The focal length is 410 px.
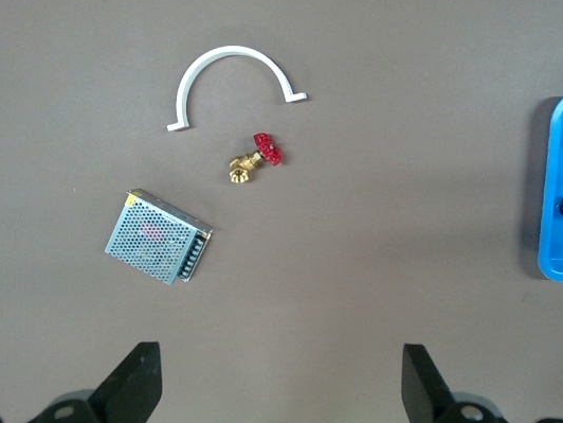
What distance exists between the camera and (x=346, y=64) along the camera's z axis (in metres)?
0.566

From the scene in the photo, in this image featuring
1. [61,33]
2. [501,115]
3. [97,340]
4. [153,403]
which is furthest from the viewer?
[97,340]

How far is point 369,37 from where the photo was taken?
1.823 ft

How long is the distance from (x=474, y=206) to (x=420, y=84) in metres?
0.193

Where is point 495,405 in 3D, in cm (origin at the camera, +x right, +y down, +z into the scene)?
(34.8, 31.4, 63.9)

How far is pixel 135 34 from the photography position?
0.589 m

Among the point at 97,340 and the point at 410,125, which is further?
the point at 97,340

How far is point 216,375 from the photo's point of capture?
2.234ft

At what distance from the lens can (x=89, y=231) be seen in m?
0.655

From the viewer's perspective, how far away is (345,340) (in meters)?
0.645

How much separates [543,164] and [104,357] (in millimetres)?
749

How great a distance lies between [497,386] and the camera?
0.633 metres

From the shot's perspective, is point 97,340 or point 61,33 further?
point 97,340

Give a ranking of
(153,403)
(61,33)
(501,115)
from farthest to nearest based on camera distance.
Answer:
(61,33)
(501,115)
(153,403)

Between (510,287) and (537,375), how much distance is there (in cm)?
15.7

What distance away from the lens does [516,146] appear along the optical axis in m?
0.561

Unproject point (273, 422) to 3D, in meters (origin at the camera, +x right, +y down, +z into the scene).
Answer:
(-0.013, 0.353, 0.686)

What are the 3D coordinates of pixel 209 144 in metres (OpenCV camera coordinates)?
(-0.105, -0.098, 0.608)

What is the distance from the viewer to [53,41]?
0.603 metres

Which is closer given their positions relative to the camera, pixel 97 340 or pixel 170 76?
pixel 170 76

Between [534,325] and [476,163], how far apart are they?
273 millimetres

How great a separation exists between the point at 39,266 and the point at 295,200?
424 mm

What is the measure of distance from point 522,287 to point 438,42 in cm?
38.2
